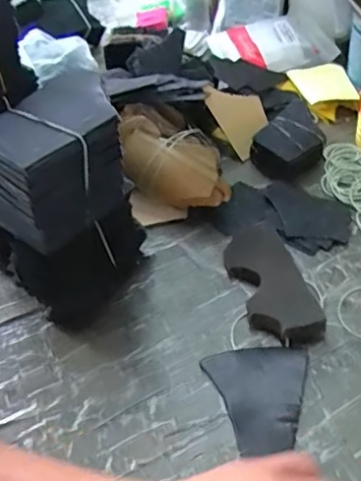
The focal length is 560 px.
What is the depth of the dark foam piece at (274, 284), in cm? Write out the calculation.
Opposite edges: (238, 231), (303, 345)
Physical span ≈ 12.1 cm
Apparent span = √((303 − 238)² + (345 − 231)²) = 131 px
Distance = focal length × physical span ÷ apparent span = 560 × 12.1 ÷ 131 = 51.7 cm
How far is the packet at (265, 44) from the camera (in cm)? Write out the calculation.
Opposite edges: (214, 56), (322, 31)
Physical span ≈ 16.0 cm
Apparent span = √((322 − 214)² + (56 − 31)²) = 111 px
Distance = focal length × physical span ÷ apparent span = 560 × 16.0 ÷ 111 = 80.7 cm
